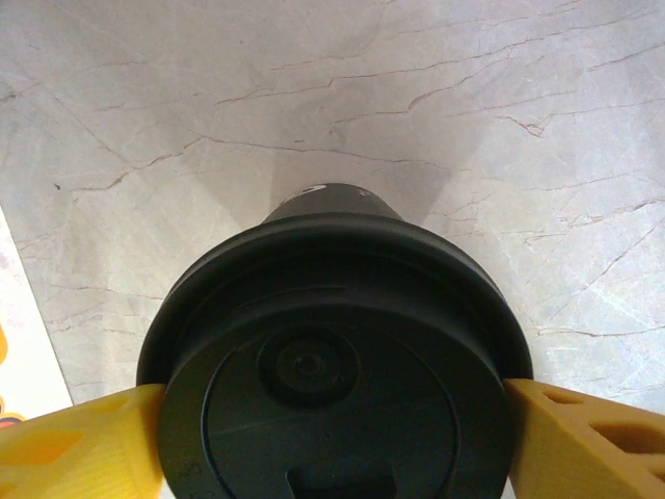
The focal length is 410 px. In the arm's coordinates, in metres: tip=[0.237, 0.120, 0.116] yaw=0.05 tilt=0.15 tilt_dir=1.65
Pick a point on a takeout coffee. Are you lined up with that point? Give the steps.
Takeout coffee: at (333, 355)
Spot straight below the gripper: (334, 404)
Offset right in the image ≈ 0.000 m
Offset up in the image ≈ 0.020 m
Image right, in the arm's axes = (cos(yaw), sin(yaw)) = (cos(0.05), sin(0.05)) = (0.999, 0.050)
Image up, in the arm's axes = (-sin(yaw), cos(yaw)) = (-0.050, 0.999)
Move = offset right × image right + offset up × image up = 0.000 × (0.999, 0.050) + 0.020 × (-0.050, 0.999) = (-0.001, 0.020) m
New position = tip + move = (0.237, 0.120) + (-0.001, 0.020) = (0.236, 0.140) m
Distance to move = √((-0.001)² + 0.020²) = 0.02002 m
Lined up (within 0.02 m)? 0.02002 ≥ 0.02, so no
